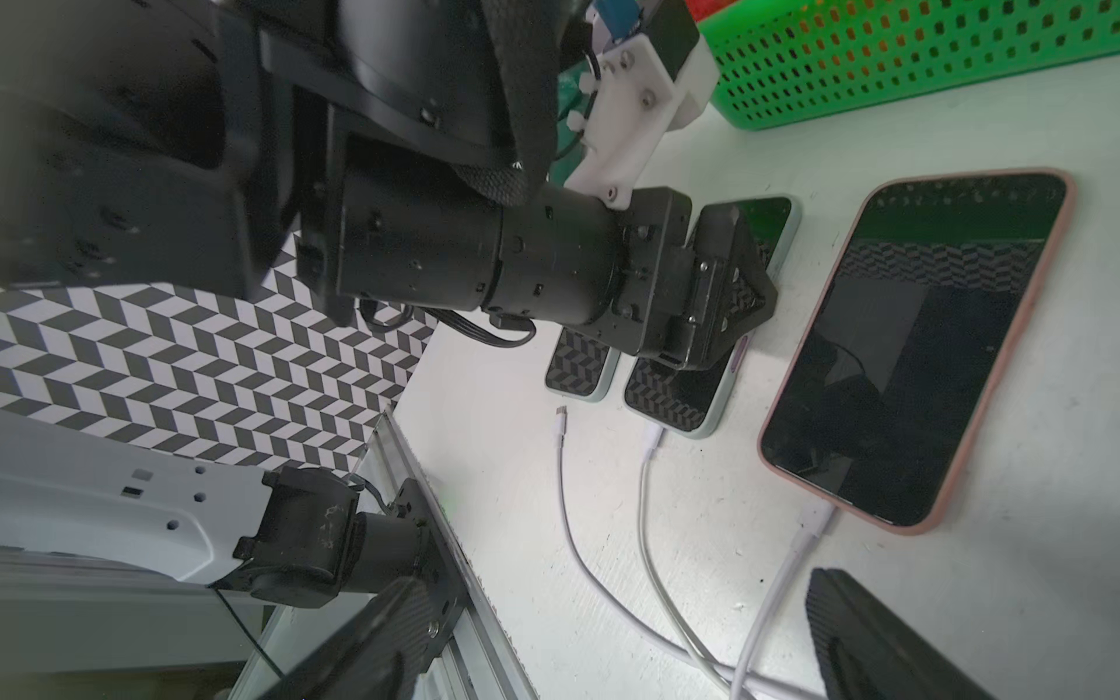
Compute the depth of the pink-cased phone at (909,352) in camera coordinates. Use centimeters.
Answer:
16.8 centimeters.
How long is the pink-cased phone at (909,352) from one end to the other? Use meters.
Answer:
0.151 meters.
